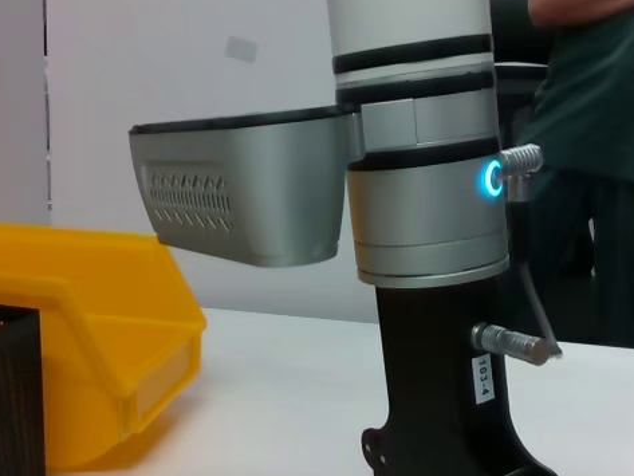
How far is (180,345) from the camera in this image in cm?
53.2

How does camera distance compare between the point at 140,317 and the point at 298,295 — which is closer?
the point at 140,317

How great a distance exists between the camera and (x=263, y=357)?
68.7 cm

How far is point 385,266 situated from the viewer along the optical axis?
278 mm

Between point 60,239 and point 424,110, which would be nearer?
point 424,110

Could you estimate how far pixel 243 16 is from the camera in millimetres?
797

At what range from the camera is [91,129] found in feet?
2.711

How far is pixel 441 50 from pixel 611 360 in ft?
1.750

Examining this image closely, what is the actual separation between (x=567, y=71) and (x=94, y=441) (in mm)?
1260

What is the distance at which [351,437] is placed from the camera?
53.7 centimetres

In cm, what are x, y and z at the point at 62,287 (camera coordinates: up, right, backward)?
(-2.7, -13.6, -43.6)

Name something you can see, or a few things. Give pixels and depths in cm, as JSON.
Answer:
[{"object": "person", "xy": [633, 90], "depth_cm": 141.2}]

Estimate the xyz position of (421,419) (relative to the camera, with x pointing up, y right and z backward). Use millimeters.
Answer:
(-67, 39, -302)

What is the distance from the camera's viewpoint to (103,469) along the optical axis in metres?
0.481

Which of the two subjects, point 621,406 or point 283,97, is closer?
point 621,406

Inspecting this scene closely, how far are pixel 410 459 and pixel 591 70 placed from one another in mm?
1287

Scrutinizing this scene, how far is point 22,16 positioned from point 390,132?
610 millimetres

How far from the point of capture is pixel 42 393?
42.6 cm
